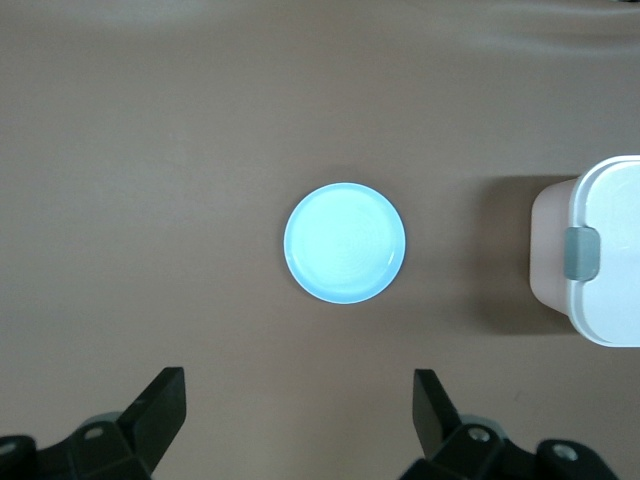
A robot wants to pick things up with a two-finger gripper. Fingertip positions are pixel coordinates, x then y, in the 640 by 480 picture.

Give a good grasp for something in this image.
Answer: [[368, 220], [395, 201]]

